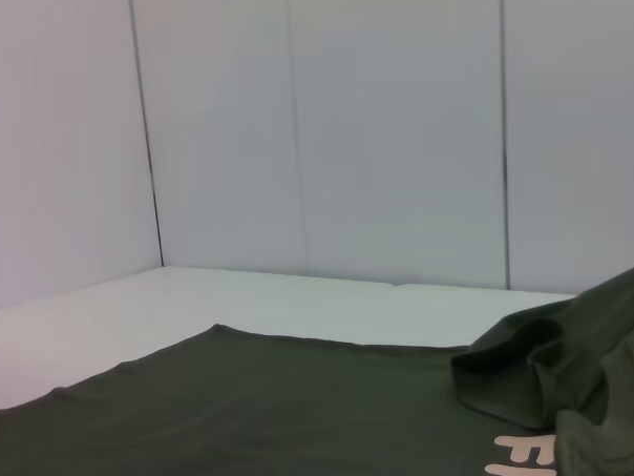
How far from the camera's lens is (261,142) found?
4.014 ft

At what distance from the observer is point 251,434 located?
55.4 centimetres

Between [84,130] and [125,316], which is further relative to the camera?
[84,130]

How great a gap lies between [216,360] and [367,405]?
0.779ft

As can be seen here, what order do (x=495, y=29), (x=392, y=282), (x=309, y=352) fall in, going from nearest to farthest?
(x=309, y=352)
(x=495, y=29)
(x=392, y=282)

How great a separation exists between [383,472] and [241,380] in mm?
251

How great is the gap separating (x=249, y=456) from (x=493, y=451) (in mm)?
191

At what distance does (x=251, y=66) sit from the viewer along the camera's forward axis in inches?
47.55

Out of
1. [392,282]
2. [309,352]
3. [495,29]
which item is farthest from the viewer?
[392,282]

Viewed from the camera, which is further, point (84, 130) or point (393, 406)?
point (84, 130)

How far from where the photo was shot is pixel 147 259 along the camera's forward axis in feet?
4.554

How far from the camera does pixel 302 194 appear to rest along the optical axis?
119.1cm

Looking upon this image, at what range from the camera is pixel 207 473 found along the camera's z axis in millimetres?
495

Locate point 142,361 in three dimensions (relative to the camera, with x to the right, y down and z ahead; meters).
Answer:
(-0.213, 0.151, 0.780)

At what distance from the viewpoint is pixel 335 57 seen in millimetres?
1100

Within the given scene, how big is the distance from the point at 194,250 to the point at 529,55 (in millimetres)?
785

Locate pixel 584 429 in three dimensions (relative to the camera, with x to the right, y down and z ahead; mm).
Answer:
(201, 144, 485)

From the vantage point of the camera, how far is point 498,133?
0.961 meters

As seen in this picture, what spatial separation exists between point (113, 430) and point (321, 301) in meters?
0.470

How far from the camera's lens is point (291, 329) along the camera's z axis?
2.838 feet

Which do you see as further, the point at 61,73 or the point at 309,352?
the point at 61,73

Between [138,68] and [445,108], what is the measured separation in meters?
0.698

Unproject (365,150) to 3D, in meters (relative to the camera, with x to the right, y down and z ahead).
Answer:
(0.084, -0.149, 1.096)
